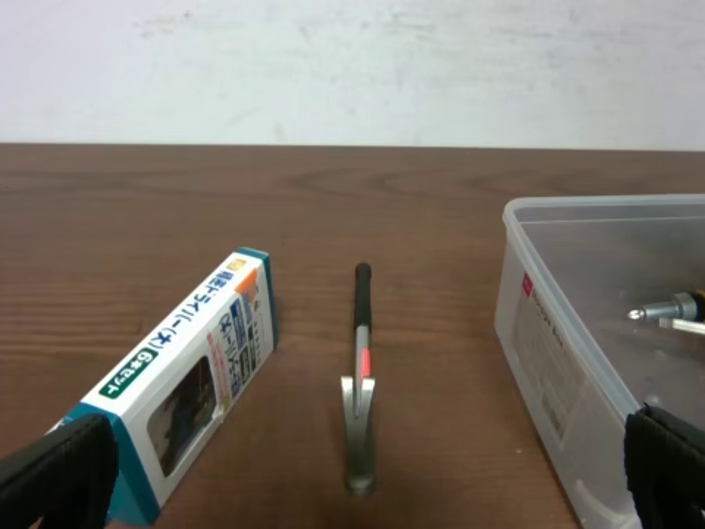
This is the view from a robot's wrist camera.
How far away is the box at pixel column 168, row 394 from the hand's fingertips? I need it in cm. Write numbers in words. Sixteen centimetres.
